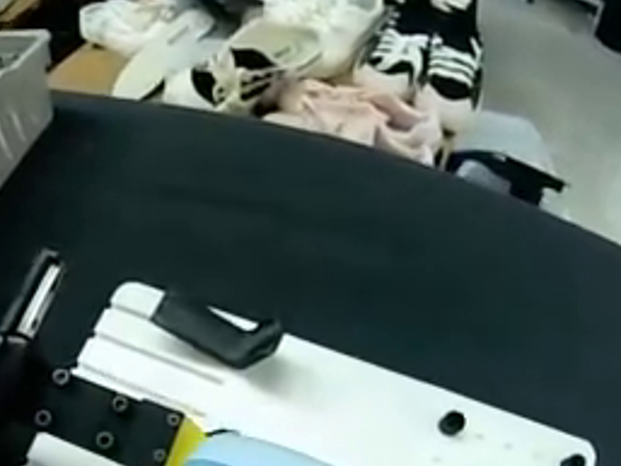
Give me the depth of pixel (559, 298). Answer in centimetres. Roughly is fine. Answer: approx. 32cm
Check which of pixel (518, 90) and pixel (308, 261) is farther from the camera. Answer: pixel (518, 90)
Please report the distance between the lens and pixel (600, 377). Answer in centimetres. Roughly is fine. Answer: approx. 29cm
Out of pixel (428, 20) and pixel (484, 317), which one is the farther away? Answer: pixel (428, 20)
How far away from the viewer does pixel (189, 59) sit in centimetres? Roughly is fine. Answer: approx. 78cm
